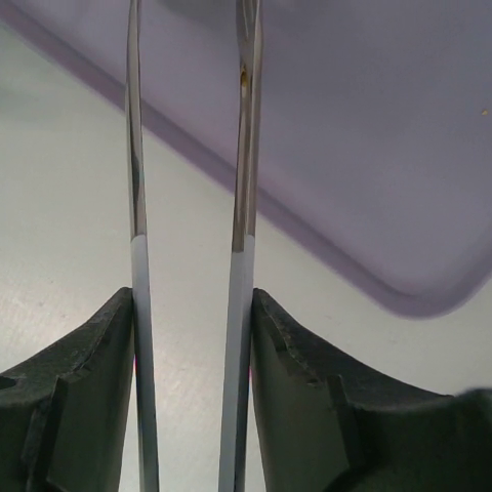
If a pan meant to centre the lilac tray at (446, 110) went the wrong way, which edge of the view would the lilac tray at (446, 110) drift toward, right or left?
right
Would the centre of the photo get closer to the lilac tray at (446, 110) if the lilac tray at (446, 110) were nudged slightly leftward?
yes
